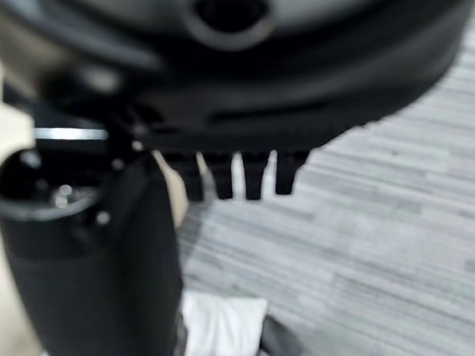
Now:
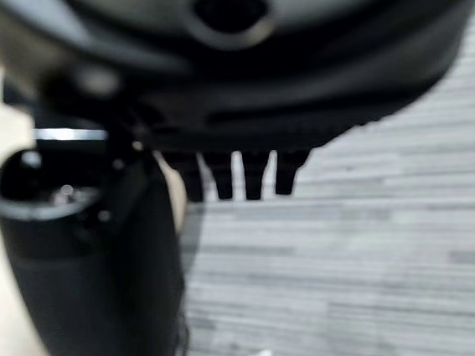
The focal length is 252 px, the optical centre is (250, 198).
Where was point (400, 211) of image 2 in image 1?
[432, 209]
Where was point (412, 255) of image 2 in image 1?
[430, 253]
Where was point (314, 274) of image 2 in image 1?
[327, 245]
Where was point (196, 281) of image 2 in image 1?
[211, 221]
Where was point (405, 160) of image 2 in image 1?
[454, 160]
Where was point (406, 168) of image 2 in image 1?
[453, 169]
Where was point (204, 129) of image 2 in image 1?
on the gripper
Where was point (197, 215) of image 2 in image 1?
hidden
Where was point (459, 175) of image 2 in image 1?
out of view
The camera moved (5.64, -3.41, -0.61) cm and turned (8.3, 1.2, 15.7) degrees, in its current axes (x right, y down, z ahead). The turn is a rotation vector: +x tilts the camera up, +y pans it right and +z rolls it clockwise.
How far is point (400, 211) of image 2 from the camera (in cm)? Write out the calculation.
Match in image 1: (432, 209)
Lens distortion: small
With the camera's turn undone = (432, 209) rotated by (-8.3, -1.2, -15.7) degrees = (426, 196)
Shift in x = 426 - 400 = 26 px
Pixels from centre = 426 - 250 = 176 px
Depth = (focal length * move right - pixels from centre * move ahead) / shift = (252 * 5.64 - 176 * (-0.61)) / 26 = (1421.28 - (-107.36)) / 26 = 1528.64 / 26 = 58.8 cm
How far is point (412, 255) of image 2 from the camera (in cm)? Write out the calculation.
Match in image 1: (430, 253)
Lens distortion: small
With the camera's turn undone = (430, 253) rotated by (-8.3, -1.2, -15.7) degrees = (440, 239)
Shift in x = 440 - 412 = 28 px
Pixels from centre = 440 - 250 = 190 px
Depth = (focal length * move right - pixels from centre * move ahead) / shift = (252 * 5.64 - 190 * (-0.61)) / 28 = (1421.28 - (-115.9)) / 28 = 1537.18 / 28 = 54.9 cm
